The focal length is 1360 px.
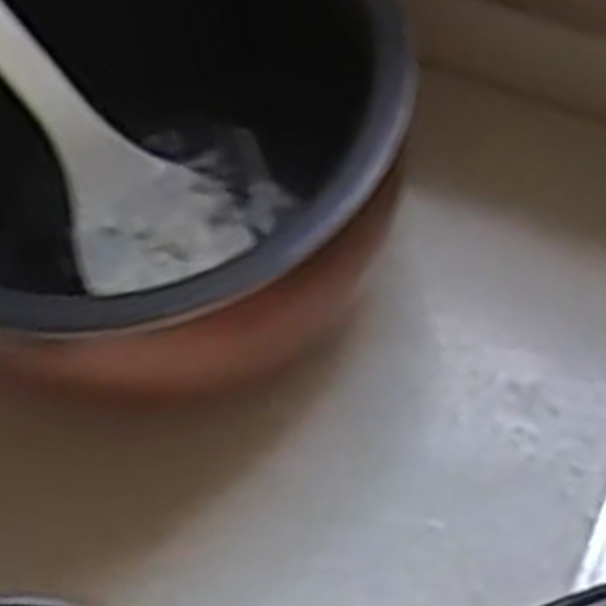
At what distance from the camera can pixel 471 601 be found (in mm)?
508

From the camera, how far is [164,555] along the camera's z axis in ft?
1.712

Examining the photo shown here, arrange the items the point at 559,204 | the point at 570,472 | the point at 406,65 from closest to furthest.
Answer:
the point at 406,65 < the point at 570,472 < the point at 559,204

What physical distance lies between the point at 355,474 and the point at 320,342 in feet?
0.178

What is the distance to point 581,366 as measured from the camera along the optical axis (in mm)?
546

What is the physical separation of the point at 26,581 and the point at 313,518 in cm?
10.9

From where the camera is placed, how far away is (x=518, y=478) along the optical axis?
0.525m

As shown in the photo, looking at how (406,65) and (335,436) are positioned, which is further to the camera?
(335,436)

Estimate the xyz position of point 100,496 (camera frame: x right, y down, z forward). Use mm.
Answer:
(-78, 74, 532)

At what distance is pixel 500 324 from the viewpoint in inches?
22.03

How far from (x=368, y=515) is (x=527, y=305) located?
0.113 meters

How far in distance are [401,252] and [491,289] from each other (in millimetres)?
41

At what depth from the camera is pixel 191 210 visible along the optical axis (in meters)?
0.571

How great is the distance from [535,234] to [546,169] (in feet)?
0.099

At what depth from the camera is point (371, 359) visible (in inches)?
21.90

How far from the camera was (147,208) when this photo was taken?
56.6cm

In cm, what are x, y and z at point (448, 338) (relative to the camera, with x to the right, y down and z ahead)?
(6.0, 1.5, 55.7)

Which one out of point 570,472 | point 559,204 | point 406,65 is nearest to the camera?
point 406,65

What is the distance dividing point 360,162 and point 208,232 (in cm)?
12.2

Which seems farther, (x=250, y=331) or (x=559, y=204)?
(x=559, y=204)

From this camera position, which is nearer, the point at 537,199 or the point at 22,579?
the point at 22,579

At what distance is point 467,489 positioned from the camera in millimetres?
526

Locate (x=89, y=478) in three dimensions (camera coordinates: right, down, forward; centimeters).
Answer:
(-8.2, 6.8, 53.5)
